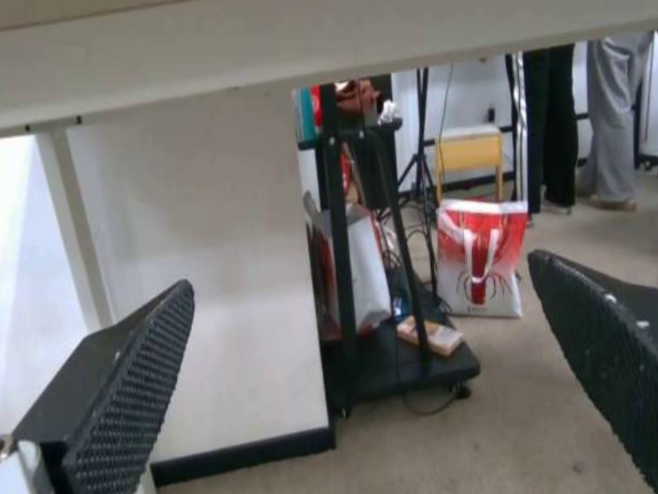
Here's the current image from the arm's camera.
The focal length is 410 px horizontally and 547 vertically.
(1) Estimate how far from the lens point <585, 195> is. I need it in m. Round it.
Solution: approximately 2.53 metres
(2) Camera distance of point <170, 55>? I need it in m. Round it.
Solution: approximately 0.27 metres
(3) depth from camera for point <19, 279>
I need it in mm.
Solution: approximately 860 millimetres
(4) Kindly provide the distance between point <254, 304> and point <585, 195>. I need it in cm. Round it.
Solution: approximately 241 centimetres
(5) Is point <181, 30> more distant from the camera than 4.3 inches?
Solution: yes
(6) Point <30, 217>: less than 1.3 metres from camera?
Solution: yes
